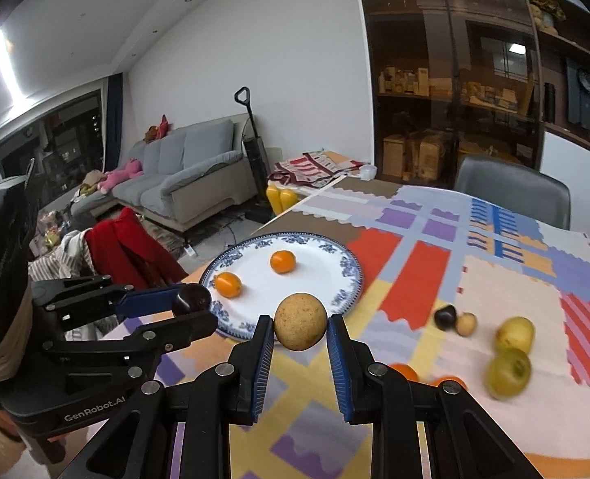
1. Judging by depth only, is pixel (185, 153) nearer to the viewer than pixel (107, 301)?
No.
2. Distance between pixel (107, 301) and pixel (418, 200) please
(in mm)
572
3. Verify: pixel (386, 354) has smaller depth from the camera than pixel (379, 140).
Yes.
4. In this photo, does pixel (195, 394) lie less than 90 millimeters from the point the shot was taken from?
Yes.
